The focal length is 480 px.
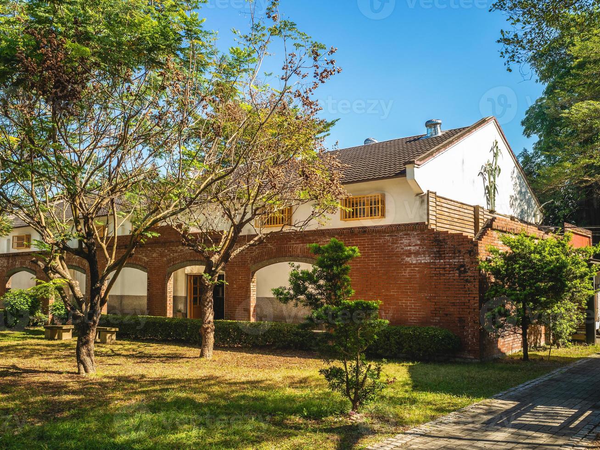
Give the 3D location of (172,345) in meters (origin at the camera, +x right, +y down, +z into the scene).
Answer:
(-4.17, 3.93, 15.48)

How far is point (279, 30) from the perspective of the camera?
9070 millimetres

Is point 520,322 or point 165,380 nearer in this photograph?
point 165,380

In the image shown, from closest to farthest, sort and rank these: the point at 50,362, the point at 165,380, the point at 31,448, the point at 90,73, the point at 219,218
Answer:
the point at 31,448 < the point at 90,73 < the point at 165,380 < the point at 50,362 < the point at 219,218

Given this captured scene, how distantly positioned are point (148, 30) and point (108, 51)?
800mm

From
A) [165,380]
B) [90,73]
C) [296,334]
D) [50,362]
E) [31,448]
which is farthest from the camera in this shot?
[296,334]

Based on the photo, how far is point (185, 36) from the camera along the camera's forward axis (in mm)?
8363

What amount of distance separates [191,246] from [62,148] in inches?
194

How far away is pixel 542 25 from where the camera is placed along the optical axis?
391 inches

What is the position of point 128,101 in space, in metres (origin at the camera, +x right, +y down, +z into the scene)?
(-3.26, -2.35, 9.00)

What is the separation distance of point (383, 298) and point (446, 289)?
1.83 metres

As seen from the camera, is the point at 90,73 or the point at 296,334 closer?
the point at 90,73

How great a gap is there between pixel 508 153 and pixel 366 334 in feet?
49.5

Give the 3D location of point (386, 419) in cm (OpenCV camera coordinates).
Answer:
(123, 279, 689)

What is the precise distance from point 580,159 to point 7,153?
2486 cm

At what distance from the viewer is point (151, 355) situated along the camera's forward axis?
1317 centimetres

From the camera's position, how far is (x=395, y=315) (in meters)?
13.1

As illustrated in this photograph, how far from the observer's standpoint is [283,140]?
11165mm

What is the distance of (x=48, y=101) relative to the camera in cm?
779

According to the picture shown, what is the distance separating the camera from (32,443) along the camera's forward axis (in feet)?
18.6

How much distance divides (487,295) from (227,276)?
8694 millimetres

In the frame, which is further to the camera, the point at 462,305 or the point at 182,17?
the point at 462,305

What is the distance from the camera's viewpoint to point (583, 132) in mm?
24484
